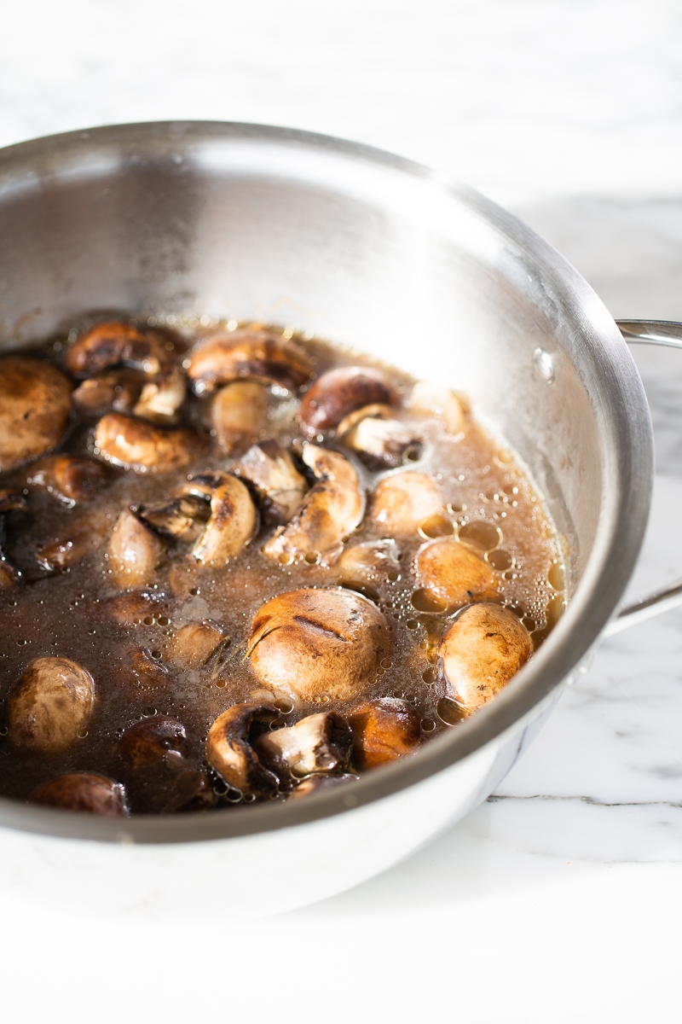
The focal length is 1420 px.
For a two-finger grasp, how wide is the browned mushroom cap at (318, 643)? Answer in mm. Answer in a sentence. The browned mushroom cap at (318, 643) is approximately 45 millimetres in width.
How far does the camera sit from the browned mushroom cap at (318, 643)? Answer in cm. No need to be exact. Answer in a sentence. Relative to the camera, the browned mushroom cap at (318, 643) sits at a depth of 45 centimetres.
